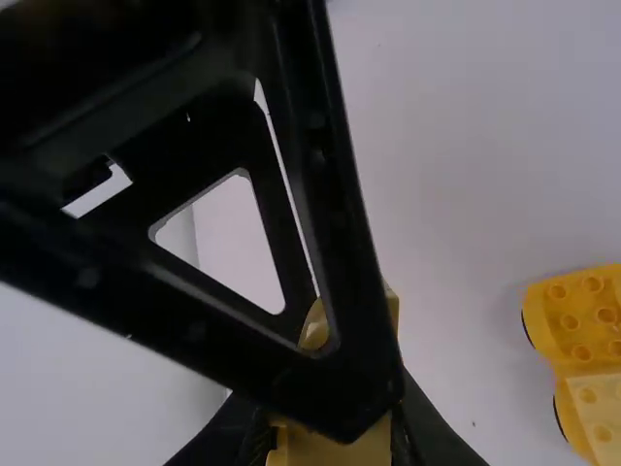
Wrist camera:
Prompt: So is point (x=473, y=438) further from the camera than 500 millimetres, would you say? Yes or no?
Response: No.

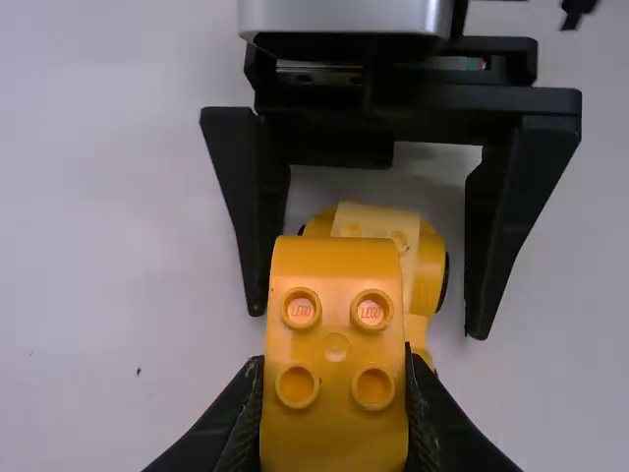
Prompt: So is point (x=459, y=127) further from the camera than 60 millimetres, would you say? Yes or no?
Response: Yes.

